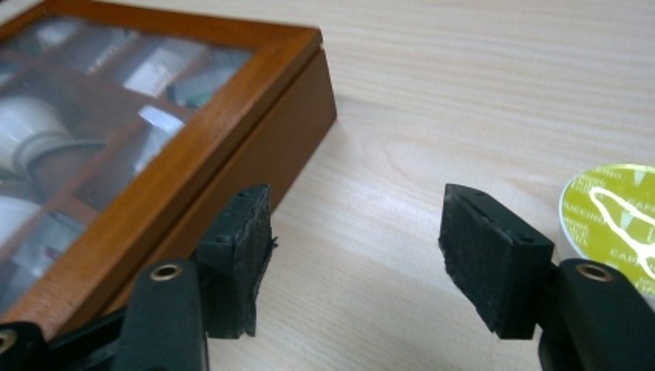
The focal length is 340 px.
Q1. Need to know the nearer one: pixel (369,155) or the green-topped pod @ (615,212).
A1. The green-topped pod @ (615,212).

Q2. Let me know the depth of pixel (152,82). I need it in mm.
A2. 186 mm.

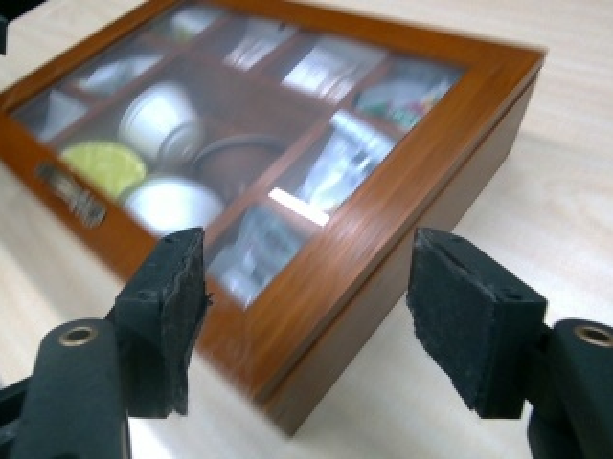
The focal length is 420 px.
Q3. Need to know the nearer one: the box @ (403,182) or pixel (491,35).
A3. The box @ (403,182).

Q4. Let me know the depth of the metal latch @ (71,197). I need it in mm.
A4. 175 mm.

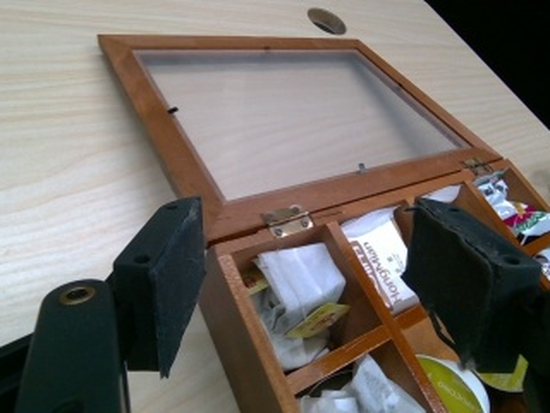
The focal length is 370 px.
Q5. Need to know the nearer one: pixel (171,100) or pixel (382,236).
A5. Pixel (382,236).

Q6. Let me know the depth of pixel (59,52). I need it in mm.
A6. 261 mm.

